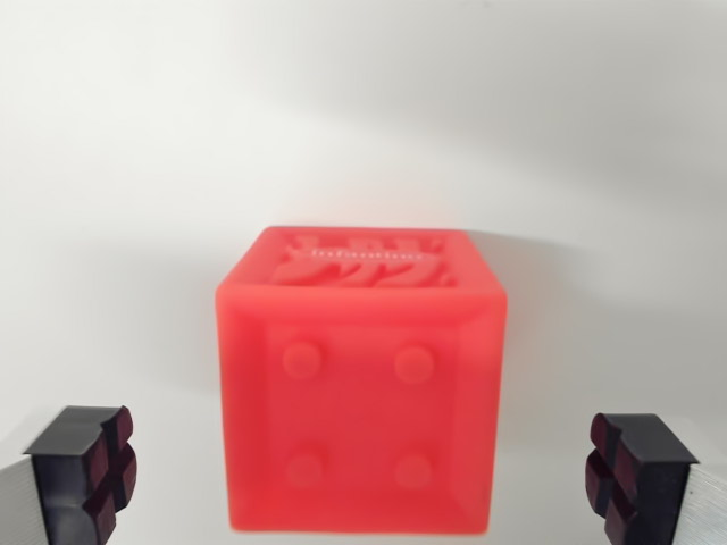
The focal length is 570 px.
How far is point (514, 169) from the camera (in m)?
0.15
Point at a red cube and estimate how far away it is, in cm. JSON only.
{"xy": [361, 334], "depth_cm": 10.8}
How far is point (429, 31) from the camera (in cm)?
14.0
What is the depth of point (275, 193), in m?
0.15
